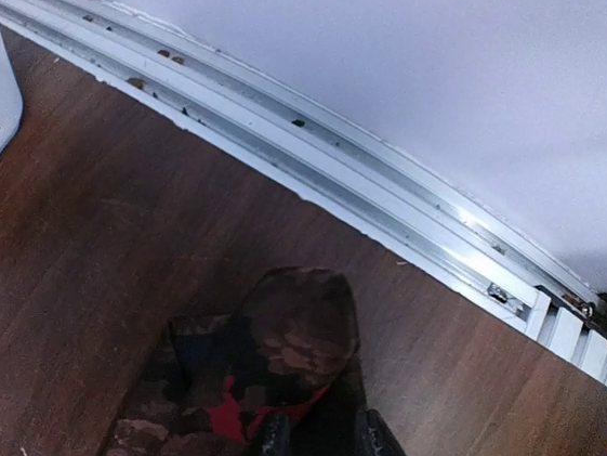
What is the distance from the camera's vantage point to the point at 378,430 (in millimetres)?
77

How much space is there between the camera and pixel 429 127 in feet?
0.558

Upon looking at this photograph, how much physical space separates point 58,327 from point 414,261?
0.142 metres

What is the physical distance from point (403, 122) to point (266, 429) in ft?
0.506

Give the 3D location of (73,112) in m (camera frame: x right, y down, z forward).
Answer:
(-0.105, -0.052, 0.139)

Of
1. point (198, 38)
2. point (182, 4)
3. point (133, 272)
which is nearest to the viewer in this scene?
point (133, 272)

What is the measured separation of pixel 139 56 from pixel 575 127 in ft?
0.680

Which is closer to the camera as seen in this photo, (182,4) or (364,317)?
(364,317)

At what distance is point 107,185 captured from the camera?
133mm

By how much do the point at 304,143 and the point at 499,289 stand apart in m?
0.116

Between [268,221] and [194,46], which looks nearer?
[268,221]

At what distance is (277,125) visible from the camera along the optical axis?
0.163 meters

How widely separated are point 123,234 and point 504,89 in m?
0.157

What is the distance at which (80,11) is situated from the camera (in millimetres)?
212

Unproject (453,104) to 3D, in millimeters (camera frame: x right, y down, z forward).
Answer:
(66, -55, 147)

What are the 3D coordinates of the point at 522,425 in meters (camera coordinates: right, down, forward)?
(0.093, 0.085, 0.123)

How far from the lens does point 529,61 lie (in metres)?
0.104

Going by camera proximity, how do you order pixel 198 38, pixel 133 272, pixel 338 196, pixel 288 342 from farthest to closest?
pixel 198 38, pixel 338 196, pixel 133 272, pixel 288 342

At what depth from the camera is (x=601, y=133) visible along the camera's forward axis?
4.16 inches

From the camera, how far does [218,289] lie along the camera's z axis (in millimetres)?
127

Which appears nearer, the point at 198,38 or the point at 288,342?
the point at 288,342

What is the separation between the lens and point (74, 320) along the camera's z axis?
0.118 meters

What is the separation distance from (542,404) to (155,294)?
16.8cm
